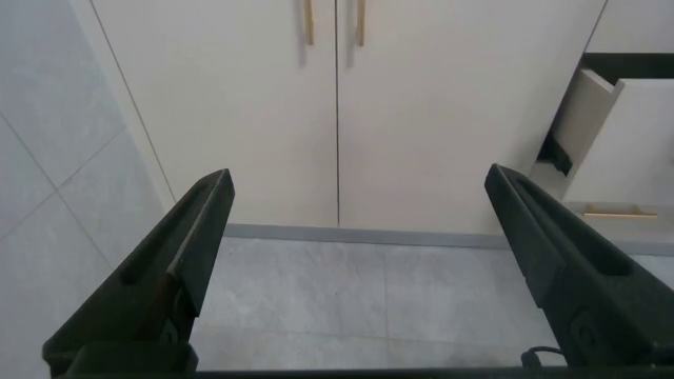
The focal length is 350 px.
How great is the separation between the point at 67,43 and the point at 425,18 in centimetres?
59.6

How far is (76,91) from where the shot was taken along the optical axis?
0.58 m

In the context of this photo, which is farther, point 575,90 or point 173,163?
point 173,163

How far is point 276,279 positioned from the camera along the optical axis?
920 millimetres

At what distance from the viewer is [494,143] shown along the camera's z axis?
0.70m

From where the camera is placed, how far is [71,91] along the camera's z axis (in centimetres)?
57.3

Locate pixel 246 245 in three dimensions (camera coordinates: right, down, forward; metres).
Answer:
(-0.257, 0.151, 1.001)

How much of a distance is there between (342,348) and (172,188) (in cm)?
55.7

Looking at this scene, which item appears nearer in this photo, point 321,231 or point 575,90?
point 575,90

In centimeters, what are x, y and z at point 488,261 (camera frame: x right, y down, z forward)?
(42.8, 18.8, 94.7)

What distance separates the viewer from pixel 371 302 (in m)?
0.87

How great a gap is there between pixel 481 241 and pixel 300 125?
624mm

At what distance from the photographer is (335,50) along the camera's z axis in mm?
599

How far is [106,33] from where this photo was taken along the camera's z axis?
595 mm

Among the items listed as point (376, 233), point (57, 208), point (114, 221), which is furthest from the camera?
point (376, 233)

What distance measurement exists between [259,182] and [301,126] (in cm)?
18.8

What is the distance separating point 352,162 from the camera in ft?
2.50

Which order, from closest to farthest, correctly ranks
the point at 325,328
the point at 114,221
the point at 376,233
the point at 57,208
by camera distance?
the point at 57,208 → the point at 114,221 → the point at 325,328 → the point at 376,233

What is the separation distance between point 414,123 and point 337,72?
18.6cm

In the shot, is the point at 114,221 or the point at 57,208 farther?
the point at 114,221

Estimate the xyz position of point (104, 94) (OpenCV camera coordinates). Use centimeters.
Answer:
(-44.2, -19.2, 64.9)

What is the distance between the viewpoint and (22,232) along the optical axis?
0.50m

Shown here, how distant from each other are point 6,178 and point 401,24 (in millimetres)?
636
